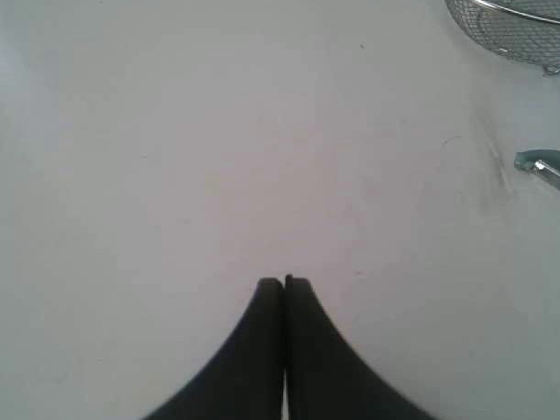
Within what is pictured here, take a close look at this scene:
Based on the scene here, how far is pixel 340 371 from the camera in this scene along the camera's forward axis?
7.6 cm

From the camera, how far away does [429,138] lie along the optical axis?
30.9 cm

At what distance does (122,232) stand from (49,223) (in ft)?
0.16

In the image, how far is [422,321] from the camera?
229 mm

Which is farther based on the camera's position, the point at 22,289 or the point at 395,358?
the point at 22,289

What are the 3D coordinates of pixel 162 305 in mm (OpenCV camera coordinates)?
(-62, 51, 242)

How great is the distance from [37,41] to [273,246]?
32.7cm

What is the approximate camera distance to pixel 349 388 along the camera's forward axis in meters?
0.07

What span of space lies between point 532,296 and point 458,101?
158mm

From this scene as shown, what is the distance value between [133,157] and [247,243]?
0.11 meters

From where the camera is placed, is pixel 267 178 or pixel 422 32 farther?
pixel 422 32

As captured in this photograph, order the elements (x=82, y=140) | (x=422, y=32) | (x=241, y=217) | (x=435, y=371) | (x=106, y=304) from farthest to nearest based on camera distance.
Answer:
(x=422, y=32) → (x=82, y=140) → (x=241, y=217) → (x=106, y=304) → (x=435, y=371)

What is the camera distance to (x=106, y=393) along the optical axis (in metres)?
0.22

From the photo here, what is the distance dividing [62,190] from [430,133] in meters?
0.25

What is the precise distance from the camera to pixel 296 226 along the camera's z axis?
26.9cm

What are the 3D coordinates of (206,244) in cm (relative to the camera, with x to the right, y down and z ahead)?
(-4.3, 2.0, 26.4)

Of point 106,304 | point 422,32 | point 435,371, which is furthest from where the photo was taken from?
point 422,32

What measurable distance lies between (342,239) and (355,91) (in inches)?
5.51

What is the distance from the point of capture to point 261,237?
265 mm

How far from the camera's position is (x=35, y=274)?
0.847 ft

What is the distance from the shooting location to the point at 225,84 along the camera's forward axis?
0.36m

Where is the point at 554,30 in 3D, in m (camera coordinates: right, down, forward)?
(0.182, -0.119, 0.299)

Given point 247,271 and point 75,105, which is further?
point 75,105
